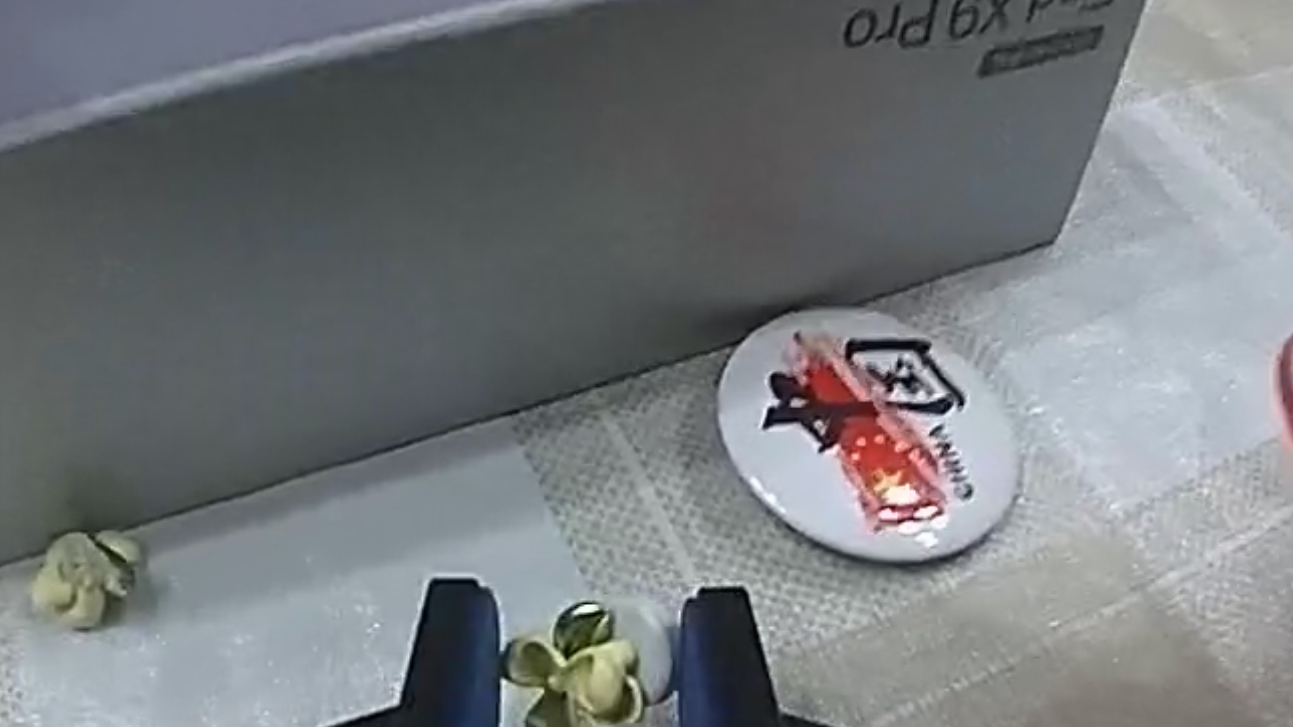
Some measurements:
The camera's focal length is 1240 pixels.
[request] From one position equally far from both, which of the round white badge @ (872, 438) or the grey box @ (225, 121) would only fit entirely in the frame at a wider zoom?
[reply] the grey box
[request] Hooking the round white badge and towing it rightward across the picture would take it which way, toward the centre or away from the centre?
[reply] away from the centre
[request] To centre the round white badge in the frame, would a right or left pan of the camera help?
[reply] right
